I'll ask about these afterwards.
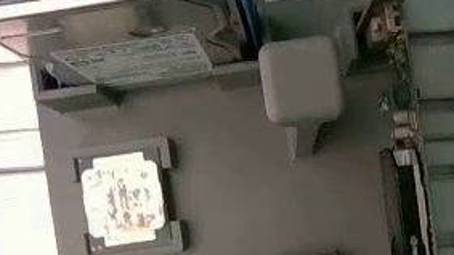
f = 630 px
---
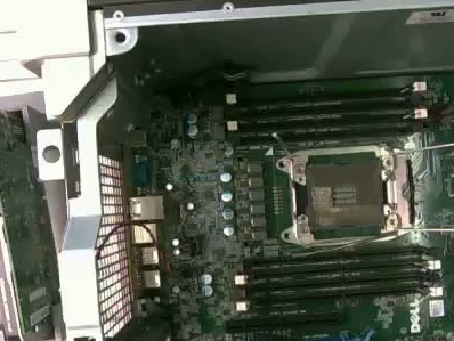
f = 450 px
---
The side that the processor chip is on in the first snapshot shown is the left.
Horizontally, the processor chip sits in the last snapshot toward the right.
